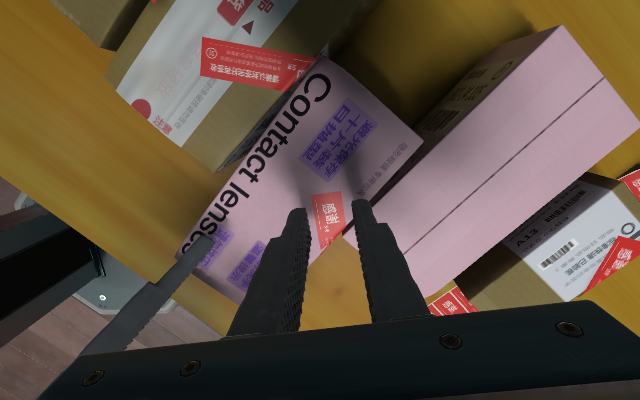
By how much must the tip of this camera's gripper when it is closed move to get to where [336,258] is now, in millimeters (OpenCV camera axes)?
(11, 52, 138)

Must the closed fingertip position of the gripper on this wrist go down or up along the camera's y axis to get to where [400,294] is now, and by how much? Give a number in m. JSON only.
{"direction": "down", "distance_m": 0.017}

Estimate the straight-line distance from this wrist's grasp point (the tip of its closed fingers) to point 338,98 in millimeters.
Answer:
84

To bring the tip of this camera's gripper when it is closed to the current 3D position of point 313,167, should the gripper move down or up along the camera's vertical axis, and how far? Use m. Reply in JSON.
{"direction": "up", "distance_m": 0.038}

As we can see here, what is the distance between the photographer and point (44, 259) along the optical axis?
75.2 centimetres

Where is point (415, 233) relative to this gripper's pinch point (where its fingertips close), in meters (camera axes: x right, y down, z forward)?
(0.067, 0.012, 0.032)

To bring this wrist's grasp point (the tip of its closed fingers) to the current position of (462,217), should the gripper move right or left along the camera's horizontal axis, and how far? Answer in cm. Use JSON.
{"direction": "right", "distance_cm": 10.1}

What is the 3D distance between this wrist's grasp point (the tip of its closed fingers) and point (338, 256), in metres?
0.146

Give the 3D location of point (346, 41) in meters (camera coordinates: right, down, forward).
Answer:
(0.024, -0.142, 0.275)

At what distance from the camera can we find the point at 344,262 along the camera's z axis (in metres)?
0.347

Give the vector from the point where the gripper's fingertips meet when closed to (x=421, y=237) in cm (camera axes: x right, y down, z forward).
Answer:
(7.2, 1.6, 3.4)

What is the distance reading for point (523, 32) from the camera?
271 mm

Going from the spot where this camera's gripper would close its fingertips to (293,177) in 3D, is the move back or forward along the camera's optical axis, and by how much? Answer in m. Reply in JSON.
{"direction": "forward", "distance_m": 0.022}

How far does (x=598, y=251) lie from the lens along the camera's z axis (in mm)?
228

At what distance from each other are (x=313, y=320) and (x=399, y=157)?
24.1 cm

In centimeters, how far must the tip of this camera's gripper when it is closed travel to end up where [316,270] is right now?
15.9

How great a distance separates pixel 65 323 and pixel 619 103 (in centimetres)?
181.6

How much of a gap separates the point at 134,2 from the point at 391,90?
8.21 inches

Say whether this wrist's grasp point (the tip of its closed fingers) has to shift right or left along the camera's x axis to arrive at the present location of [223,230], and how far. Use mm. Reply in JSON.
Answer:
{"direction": "left", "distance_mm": 84}

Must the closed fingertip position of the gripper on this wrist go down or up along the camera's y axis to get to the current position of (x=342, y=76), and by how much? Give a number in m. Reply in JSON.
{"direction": "up", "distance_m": 0.097}
